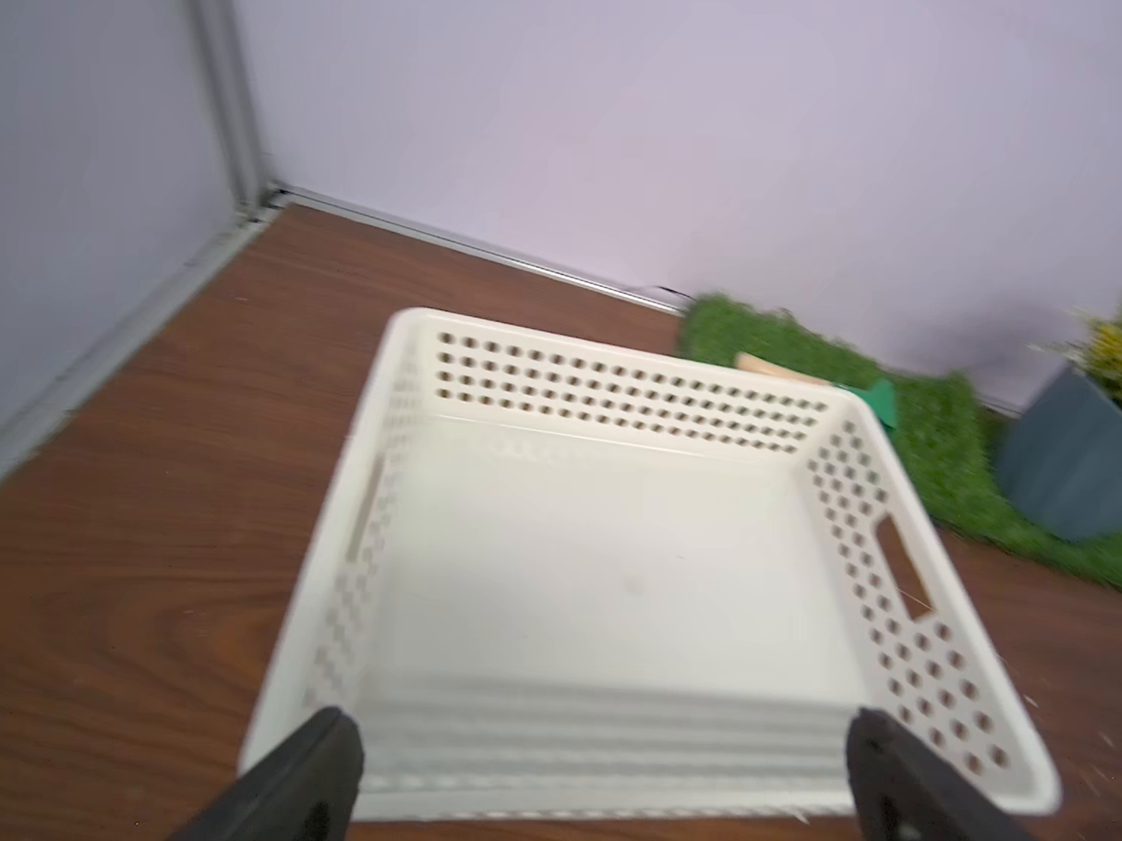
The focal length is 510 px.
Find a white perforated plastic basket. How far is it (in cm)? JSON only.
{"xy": [603, 620], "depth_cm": 30.8}
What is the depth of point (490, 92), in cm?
46.0
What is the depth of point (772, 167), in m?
0.477
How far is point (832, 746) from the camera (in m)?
0.301
